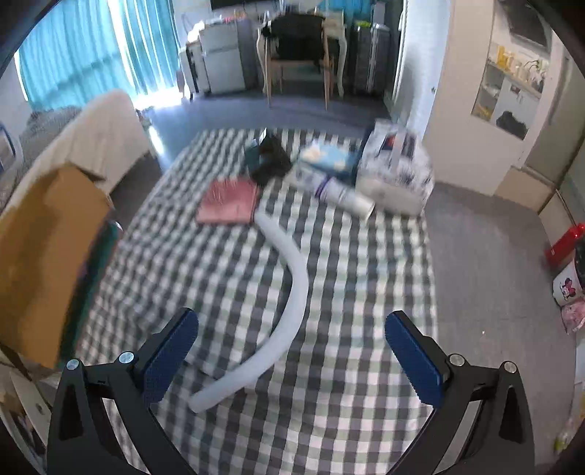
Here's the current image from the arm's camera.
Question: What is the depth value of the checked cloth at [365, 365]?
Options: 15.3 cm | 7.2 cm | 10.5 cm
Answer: 15.3 cm

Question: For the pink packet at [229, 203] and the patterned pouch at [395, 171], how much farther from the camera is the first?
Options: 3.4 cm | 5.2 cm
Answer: 5.2 cm

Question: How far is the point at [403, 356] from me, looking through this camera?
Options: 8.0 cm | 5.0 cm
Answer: 8.0 cm

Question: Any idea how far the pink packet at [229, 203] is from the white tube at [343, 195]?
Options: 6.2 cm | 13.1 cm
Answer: 13.1 cm

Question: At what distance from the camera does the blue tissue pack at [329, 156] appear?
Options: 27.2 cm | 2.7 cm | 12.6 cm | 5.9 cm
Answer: 27.2 cm

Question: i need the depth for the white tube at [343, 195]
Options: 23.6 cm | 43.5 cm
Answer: 23.6 cm

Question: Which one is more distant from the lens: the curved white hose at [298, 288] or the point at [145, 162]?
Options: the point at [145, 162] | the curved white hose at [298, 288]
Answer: the point at [145, 162]

